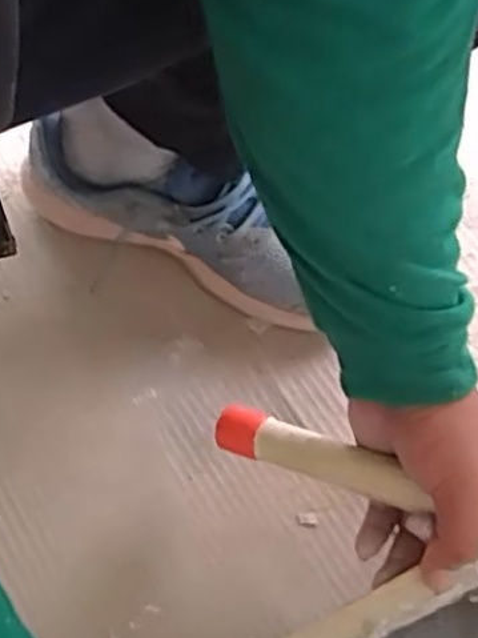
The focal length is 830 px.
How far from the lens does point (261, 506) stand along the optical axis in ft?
1.793

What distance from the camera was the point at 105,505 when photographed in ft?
1.775

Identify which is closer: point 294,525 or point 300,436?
point 300,436

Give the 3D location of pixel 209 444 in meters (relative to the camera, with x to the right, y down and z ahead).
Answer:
(-0.020, 0.085, 0.560)

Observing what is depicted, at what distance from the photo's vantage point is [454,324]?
40.7cm

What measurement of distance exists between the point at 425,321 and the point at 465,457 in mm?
74

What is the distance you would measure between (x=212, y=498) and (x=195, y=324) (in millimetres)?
128

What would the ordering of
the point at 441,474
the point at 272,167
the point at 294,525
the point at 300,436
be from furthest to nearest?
1. the point at 294,525
2. the point at 300,436
3. the point at 441,474
4. the point at 272,167

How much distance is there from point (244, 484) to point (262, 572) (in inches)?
2.38

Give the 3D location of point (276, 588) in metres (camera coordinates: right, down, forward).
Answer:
(0.024, 0.171, 0.519)

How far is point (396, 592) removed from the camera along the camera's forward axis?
0.437 meters

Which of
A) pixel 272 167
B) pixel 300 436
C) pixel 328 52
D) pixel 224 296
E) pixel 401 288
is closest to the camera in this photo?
pixel 328 52

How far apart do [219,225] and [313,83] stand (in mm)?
262

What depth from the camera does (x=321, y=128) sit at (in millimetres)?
310

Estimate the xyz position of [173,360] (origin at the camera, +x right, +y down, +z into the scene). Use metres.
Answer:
(-0.046, 0.029, 0.586)

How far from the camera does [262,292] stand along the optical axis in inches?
23.17

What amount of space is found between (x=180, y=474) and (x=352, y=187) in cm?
28.3

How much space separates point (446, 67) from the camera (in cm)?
30.8

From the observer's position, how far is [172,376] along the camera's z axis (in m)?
0.580

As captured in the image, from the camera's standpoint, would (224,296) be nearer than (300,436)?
No

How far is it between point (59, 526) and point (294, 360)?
0.655 ft

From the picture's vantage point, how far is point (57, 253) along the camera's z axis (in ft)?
2.003

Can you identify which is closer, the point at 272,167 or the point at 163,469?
the point at 272,167
